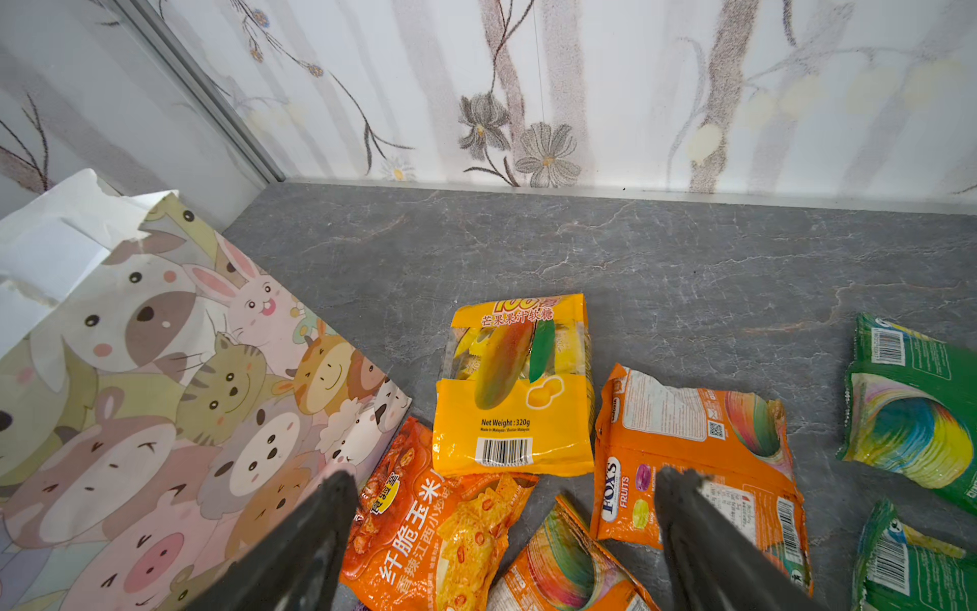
1. If the yellow mango packet at (517, 408) started tipping sideways toward the green packet at (911, 378), which side of the yellow mango packet at (517, 408), left or right as the camera sees it, would need a brace?
right
2. Gripper yanks the green packet at (911, 378) sideways, camera view: which way does it go, right or left?
left
3. If the yellow mango packet at (517, 408) started tipping sideways toward the orange packet at (717, 434), which side of the yellow mango packet at (517, 408), left or right as the camera sees it, would need a brace?
right
